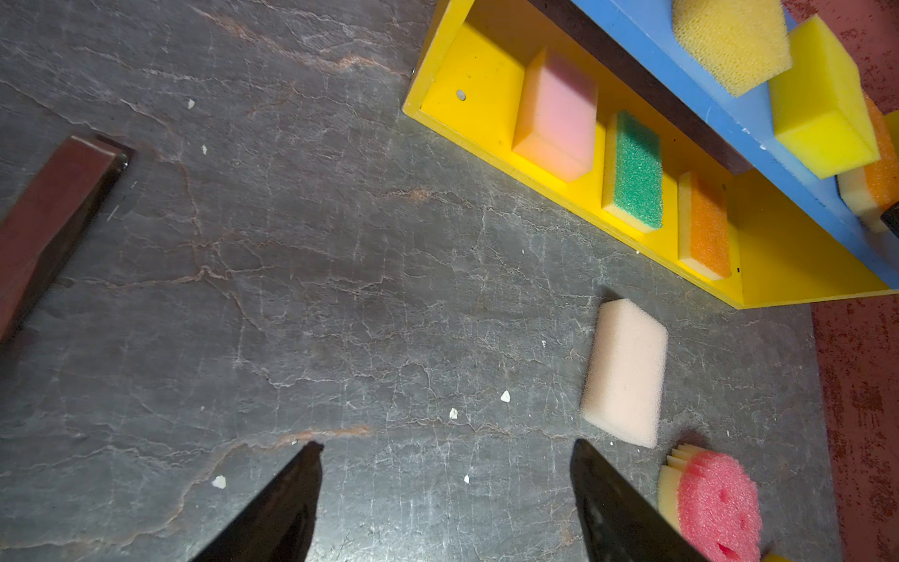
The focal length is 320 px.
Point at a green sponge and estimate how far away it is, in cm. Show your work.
Pixel: (632, 178)
Edges: (631, 225), (636, 120)
Size in pixels = sqrt((636 - 631)**2 + (225 - 120)**2) = 105 px
Actual size ~ 11.7 cm
Depth = focal length * actual size / size in pixels = 320 * 11.7 / 105 = 35.7 cm
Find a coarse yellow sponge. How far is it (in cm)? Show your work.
Pixel: (732, 33)
Edges: (683, 48), (789, 48)
Size in pixels = 789 - 683 = 106 px
Actual size ~ 6.1 cm
Depth = focal length * actual size / size in pixels = 320 * 6.1 / 106 = 18.4 cm
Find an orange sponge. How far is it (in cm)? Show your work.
Pixel: (703, 247)
Edges: (698, 177), (705, 276)
Size in pixels = sqrt((705 - 698)**2 + (276 - 177)**2) = 99 px
Actual size ~ 11.9 cm
Depth = focal length * actual size / size in pixels = 320 * 11.9 / 99 = 38.5 cm
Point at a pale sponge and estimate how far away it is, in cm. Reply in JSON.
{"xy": [622, 389], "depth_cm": 28.0}
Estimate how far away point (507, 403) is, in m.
0.257
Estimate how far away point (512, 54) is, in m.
0.319
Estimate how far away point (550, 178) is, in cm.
31.1
